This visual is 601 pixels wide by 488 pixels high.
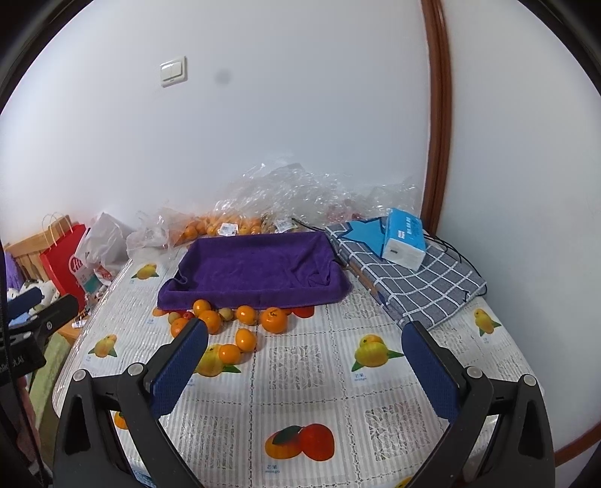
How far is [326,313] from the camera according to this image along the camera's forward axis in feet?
1.285

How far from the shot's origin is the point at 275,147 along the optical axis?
0.609 meters

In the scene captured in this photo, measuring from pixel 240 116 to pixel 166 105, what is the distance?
247mm

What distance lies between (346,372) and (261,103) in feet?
2.161

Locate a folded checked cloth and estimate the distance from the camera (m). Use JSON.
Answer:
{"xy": [413, 285], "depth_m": 0.415}

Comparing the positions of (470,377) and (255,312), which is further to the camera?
(255,312)

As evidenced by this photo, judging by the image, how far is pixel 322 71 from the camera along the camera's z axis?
493 mm

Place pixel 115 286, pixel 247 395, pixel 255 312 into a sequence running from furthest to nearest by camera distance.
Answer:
pixel 115 286 → pixel 255 312 → pixel 247 395

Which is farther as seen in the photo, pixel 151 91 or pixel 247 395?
pixel 151 91

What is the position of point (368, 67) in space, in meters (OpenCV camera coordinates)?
(0.183, -0.544, 0.484)

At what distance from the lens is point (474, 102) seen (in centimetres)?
39.3

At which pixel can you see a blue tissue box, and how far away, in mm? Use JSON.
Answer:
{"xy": [404, 244], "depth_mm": 437}

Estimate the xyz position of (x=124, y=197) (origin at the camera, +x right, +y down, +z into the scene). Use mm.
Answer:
(-645, -207, 620)

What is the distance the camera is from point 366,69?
0.490m

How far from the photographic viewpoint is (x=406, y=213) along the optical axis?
1.745 ft

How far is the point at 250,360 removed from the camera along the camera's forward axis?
31.4 centimetres

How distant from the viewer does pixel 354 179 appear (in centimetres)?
67.2

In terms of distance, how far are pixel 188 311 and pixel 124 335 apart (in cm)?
15.1

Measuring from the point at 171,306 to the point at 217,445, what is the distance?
10.94 inches
